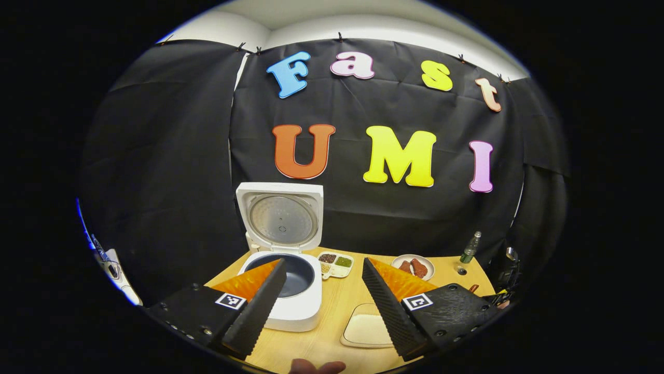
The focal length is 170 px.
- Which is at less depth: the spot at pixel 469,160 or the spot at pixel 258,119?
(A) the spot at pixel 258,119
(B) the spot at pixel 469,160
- (B)
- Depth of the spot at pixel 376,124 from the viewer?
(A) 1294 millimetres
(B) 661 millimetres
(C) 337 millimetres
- (B)
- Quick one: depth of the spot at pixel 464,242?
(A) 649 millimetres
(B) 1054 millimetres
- (A)
